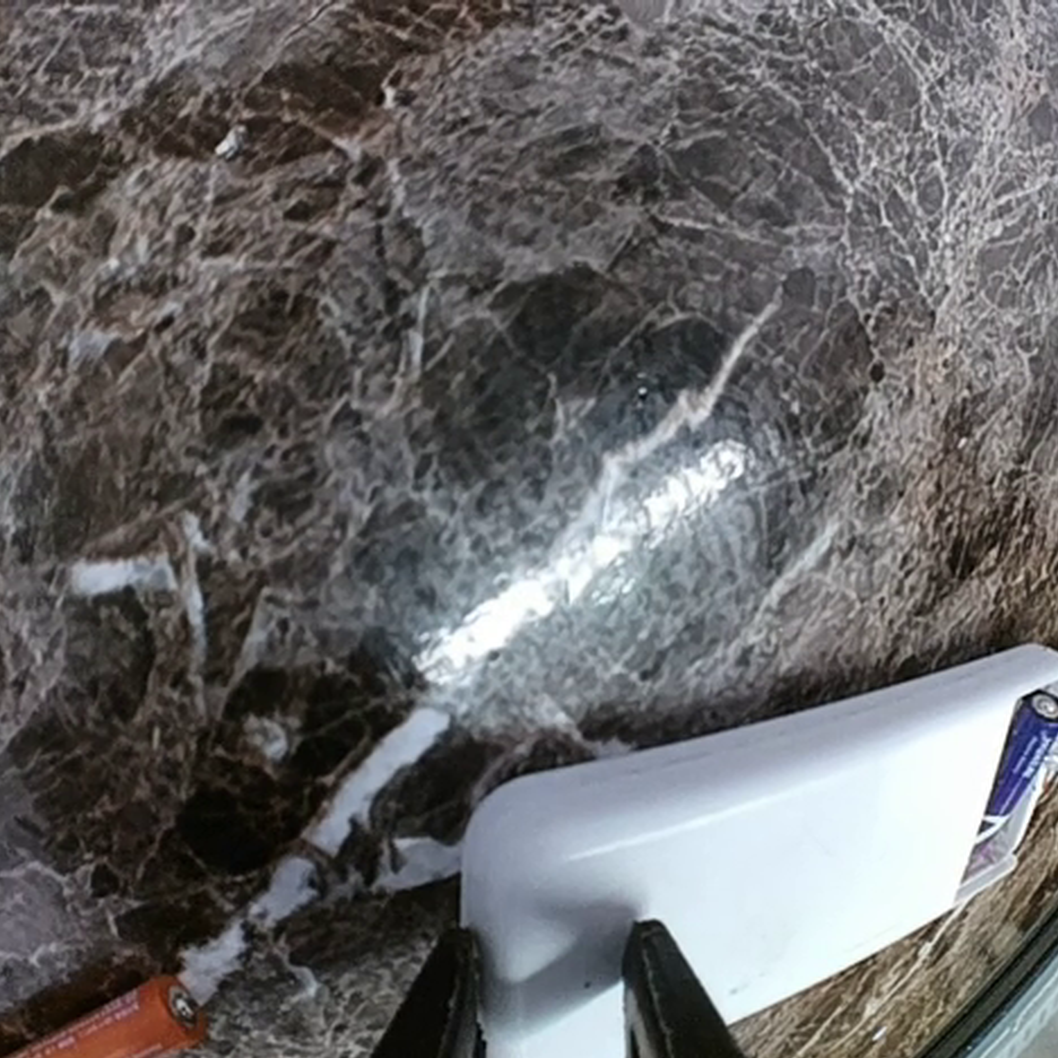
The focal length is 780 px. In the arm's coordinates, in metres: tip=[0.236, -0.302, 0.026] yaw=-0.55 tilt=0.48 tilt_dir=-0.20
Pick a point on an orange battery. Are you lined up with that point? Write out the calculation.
Orange battery: at (93, 1041)
Going straight down, the gripper lands at: (555, 956)
Offset right in the image ≈ -0.063 m
Offset up in the image ≈ -0.004 m
Image right, in the arm's axes = (cos(yaw), sin(yaw)) = (cos(-0.55), sin(-0.55)) = (0.853, -0.523)
Image up, in the arm's axes = (-sin(yaw), cos(yaw)) = (0.523, 0.853)
Move = offset right × image right + offset up × image up = -0.063 × (0.853, -0.523) + (-0.004) × (0.523, 0.853) = (-0.056, 0.030) m
Goal = tip + move = (0.236, -0.302) + (-0.056, 0.030) = (0.180, -0.272) m
Distance to move = √((-0.056)² + 0.030²) = 0.064 m
Lined up (within 0.02 m)? 0.064 ≥ 0.02, so no
